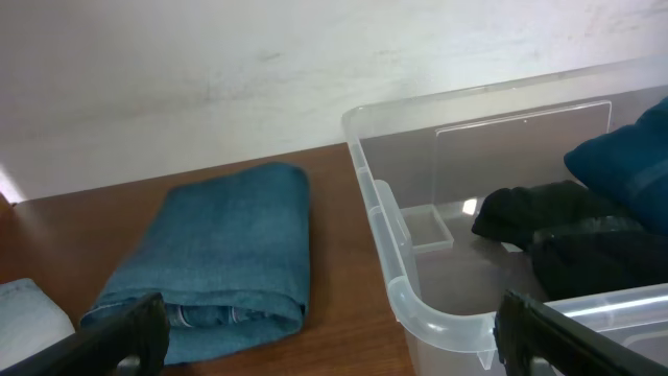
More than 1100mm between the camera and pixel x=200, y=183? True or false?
False
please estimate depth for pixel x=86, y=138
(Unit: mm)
Close to 592mm.
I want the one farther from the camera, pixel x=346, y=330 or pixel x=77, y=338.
Pixel x=346, y=330, I'd say.
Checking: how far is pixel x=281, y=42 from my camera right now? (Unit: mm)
It's roughly 540mm from the lens.
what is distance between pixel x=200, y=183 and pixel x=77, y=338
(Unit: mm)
I get 398mm.
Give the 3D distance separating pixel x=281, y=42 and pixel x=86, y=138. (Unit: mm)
Estimated: 386mm.
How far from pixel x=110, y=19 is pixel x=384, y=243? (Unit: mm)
I get 575mm.
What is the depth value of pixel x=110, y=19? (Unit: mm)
Depth: 509mm.
